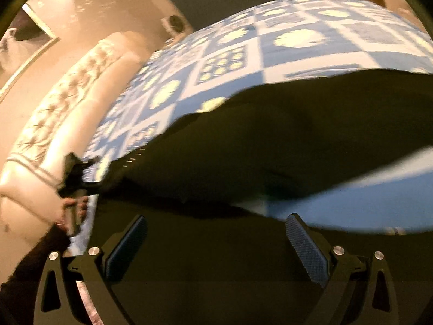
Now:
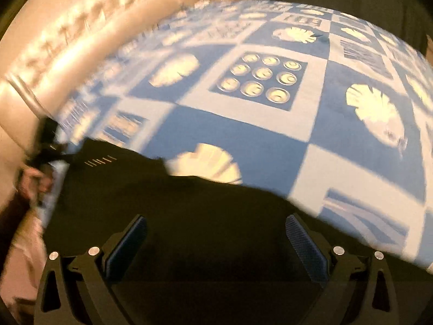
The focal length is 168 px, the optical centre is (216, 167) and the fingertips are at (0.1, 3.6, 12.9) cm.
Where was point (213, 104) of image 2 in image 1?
[200, 88]
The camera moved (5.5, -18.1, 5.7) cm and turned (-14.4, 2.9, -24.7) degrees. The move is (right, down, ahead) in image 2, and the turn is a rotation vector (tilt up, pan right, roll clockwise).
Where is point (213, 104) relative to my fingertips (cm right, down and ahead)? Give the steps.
Match in image 1: (200, 88)
Lens distortion: too large to triangulate
Depth ~ 26.7 cm
Right of the camera ~ -0.5 cm
Down from the camera ~ -10.5 cm
Offset = (right, down, depth) - fingertips = (-0.5, -10.5, 26.7) - (0.1, 3.6, 12.9) = (-0.6, -14.1, 13.8) cm
Between the fingers? no
